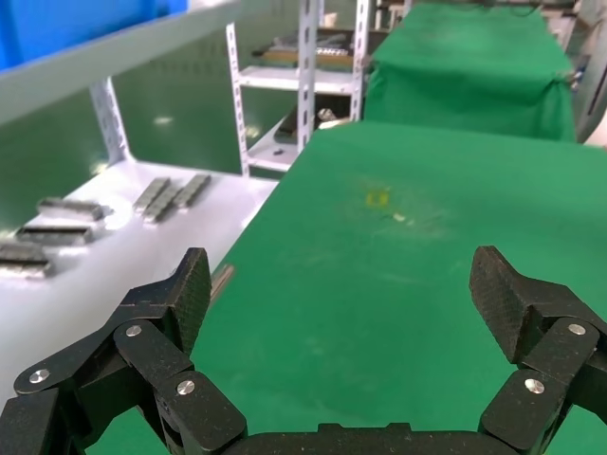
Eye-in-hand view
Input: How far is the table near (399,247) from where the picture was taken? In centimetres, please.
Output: around 52.5 centimetres
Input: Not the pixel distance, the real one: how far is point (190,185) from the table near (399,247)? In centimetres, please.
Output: around 46.2 centimetres
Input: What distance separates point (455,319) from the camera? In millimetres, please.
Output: around 432 millimetres
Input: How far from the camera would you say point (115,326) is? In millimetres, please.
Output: around 110 millimetres
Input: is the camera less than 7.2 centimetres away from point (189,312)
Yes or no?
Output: no
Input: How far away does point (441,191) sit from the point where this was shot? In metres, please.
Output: around 0.630 metres
